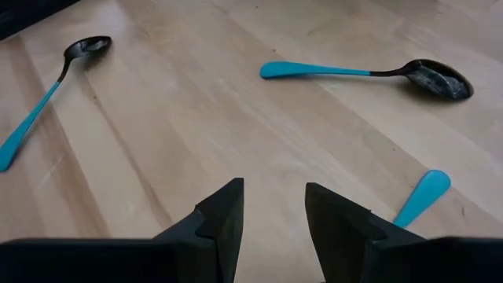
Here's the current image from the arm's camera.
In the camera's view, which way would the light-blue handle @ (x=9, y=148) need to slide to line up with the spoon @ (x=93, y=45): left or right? right
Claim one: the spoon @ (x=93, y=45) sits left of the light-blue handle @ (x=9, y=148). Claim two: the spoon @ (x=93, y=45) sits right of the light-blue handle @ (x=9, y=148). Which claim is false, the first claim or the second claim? the first claim
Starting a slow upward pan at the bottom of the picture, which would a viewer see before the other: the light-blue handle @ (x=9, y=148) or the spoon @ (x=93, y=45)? the light-blue handle
